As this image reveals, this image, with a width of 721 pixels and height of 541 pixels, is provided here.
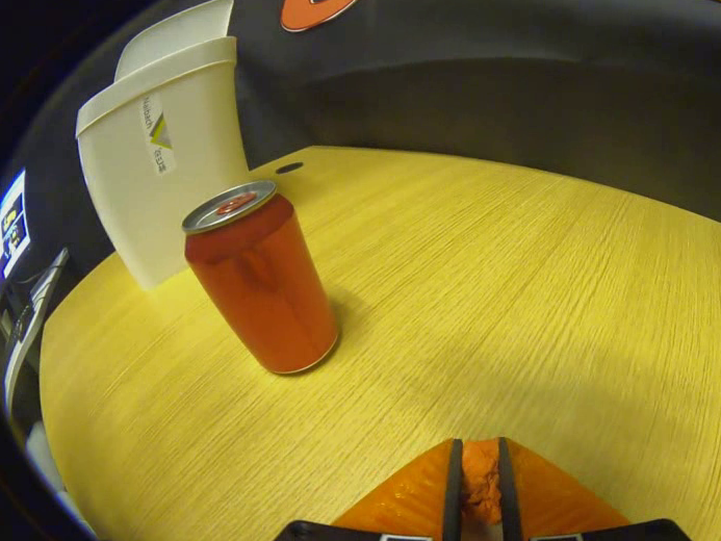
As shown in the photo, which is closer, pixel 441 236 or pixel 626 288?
pixel 626 288

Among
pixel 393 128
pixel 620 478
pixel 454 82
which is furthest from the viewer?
pixel 393 128

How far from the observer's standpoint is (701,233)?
0.213 m

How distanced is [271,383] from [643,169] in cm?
45.0

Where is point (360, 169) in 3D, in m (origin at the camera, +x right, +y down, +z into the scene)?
(-0.010, -0.176, 0.498)

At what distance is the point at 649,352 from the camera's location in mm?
135

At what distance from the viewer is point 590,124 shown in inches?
11.47

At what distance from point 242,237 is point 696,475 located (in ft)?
0.836

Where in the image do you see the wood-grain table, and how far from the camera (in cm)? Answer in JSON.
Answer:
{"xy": [602, 302], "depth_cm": 17.9}

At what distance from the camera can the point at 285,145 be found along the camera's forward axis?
0.692m

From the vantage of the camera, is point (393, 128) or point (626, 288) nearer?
point (626, 288)

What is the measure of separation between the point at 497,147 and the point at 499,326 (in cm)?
34.6

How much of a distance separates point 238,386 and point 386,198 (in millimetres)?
277

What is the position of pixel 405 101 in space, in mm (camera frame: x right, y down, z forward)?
(43, -301, 462)

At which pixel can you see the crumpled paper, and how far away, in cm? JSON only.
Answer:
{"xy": [481, 488], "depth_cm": 9.2}

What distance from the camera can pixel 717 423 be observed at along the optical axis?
0.079m

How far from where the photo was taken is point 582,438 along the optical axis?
112 mm

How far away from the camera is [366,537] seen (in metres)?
0.060

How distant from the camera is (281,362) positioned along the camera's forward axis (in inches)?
7.42
